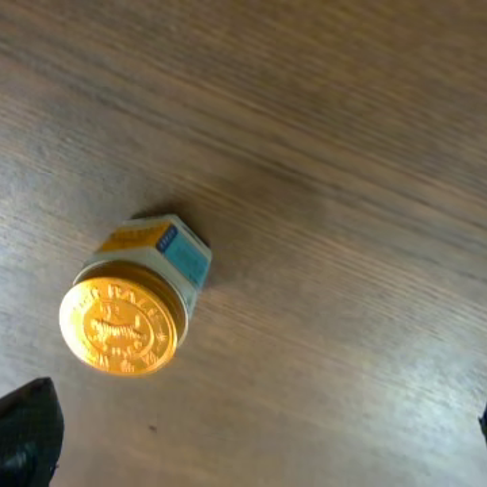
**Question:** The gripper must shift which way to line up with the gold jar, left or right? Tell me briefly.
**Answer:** For alignment with the gold jar, the direction of travel is left.

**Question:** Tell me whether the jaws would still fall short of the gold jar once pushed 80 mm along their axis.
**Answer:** no

